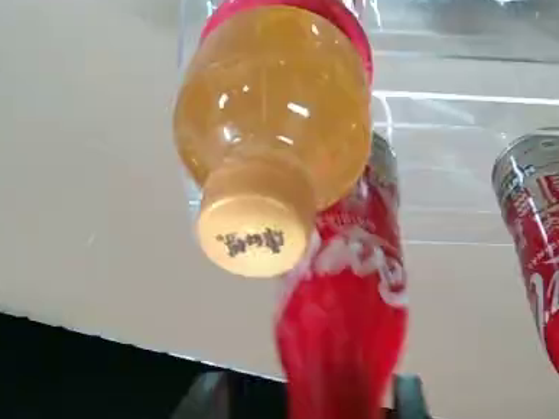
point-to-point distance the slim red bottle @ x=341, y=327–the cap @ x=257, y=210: 4 cm
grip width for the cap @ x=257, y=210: 3 cm
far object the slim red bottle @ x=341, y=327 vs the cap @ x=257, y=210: The slim red bottle
